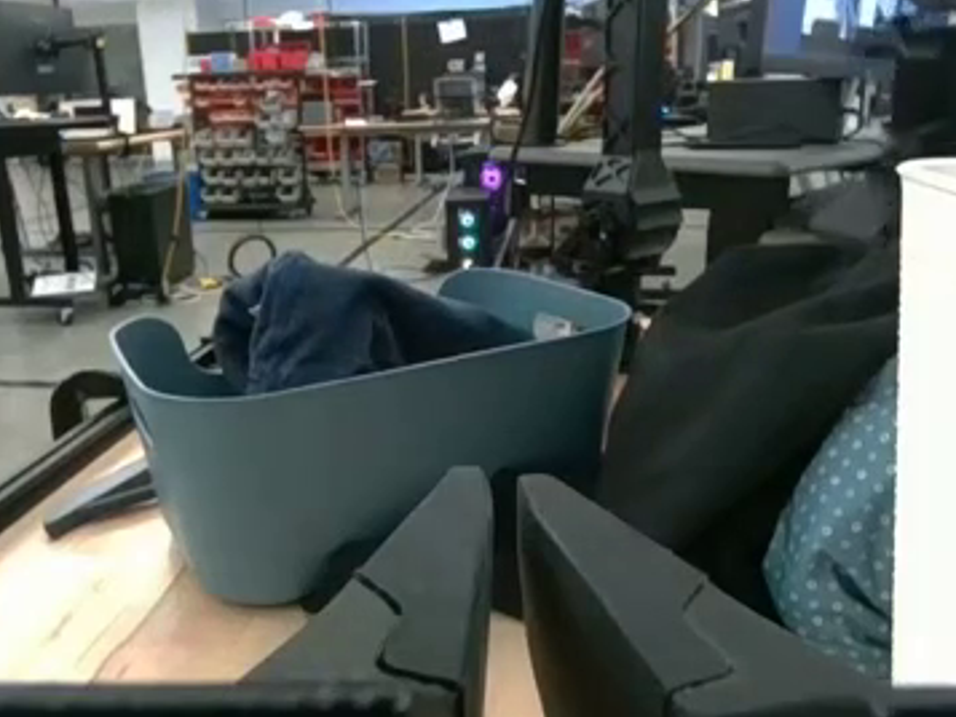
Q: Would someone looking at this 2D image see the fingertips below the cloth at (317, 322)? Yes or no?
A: Yes.
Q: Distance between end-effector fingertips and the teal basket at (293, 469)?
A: About 0.255 meters straight-line.
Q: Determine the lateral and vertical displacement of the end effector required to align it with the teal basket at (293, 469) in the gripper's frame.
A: Go 0.064 meters left and 0.110 meters down.
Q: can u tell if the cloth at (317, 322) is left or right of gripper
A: Left!
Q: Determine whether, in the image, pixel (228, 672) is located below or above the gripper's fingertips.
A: In the image, pixel (228, 672) is below the gripper's fingertips.
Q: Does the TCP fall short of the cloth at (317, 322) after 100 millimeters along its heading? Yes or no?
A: Yes.
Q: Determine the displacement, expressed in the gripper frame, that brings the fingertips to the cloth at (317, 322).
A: You'd move 0.060 meters left, 0.069 meters down and 0.291 meters forward.
